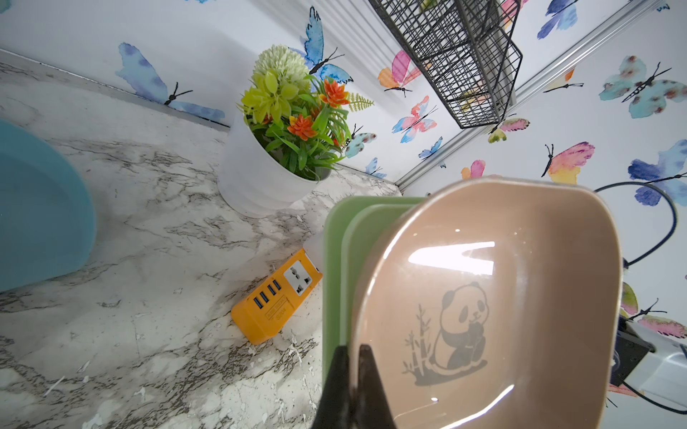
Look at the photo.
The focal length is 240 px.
Find the distance between point (589, 101) and the camera. Reply in plain English. Answer: 61.3 cm from the camera.
What depth would a depth sensor at the camera report for point (224, 340)? Reply in plain English. Answer: Somewhere near 24.9 cm.
How far is point (409, 152) from where the picture was taken? Reply in plain English. Answer: Estimated at 75.2 cm.
